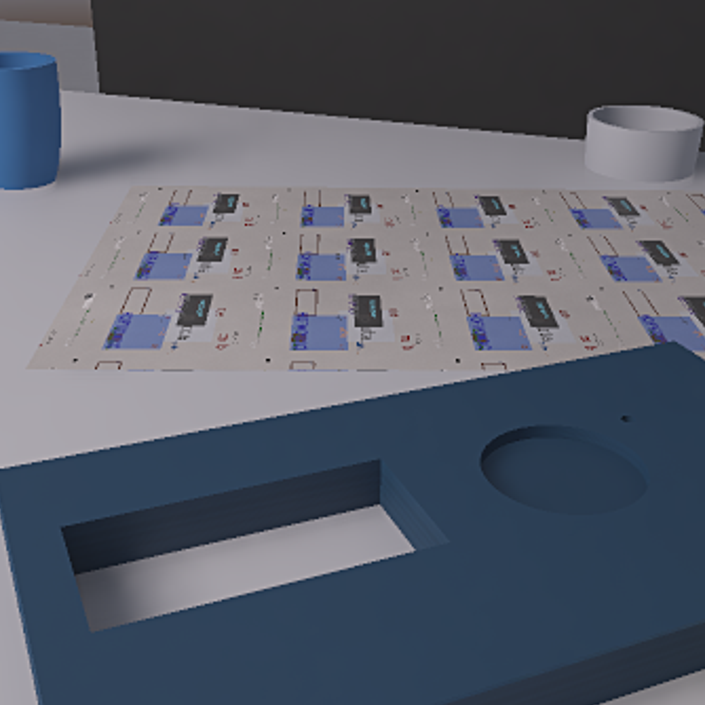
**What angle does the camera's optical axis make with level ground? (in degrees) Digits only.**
26

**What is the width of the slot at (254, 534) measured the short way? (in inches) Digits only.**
1.6

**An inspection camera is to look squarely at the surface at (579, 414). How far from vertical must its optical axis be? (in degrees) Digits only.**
0

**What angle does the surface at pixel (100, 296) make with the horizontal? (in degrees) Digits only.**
0

